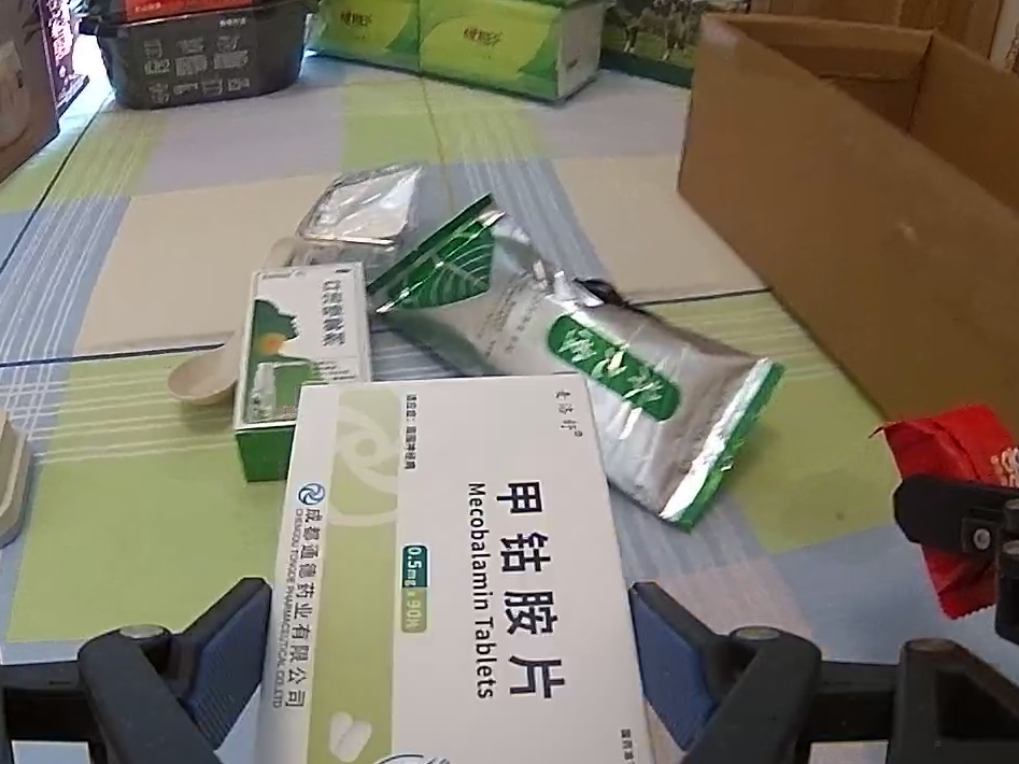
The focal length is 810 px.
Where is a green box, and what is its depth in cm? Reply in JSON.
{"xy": [506, 43], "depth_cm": 59.9}
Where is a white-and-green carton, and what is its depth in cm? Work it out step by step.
Pixel: (308, 330)
Edge pixels: (240, 372), (369, 372)
Size in the image = 369 − 240 = 129 px
Physical size ≈ 5.5 cm
Depth = focal length × physical size / size in the image = 810 × 5.5 / 129 = 34.5 cm
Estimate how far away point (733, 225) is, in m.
0.453
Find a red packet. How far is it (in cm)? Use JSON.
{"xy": [965, 441], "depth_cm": 18.4}
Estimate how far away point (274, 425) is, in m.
0.304
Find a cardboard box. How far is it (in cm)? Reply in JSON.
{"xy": [953, 232], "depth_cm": 28.0}
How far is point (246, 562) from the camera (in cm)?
29.0
